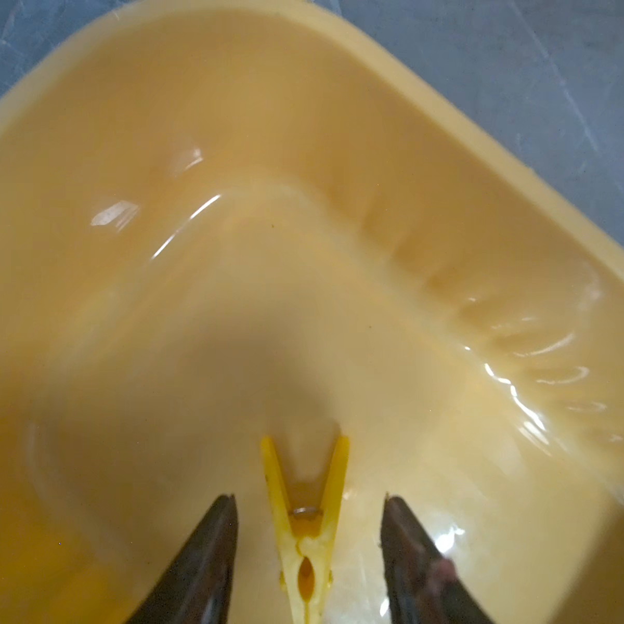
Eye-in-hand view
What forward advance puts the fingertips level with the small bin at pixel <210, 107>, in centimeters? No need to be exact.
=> 5 centimetres
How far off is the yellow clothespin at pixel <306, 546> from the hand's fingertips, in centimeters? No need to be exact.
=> 2 centimetres
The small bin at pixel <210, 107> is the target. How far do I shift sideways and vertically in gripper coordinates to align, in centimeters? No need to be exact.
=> Left by 3 centimetres, then up by 9 centimetres
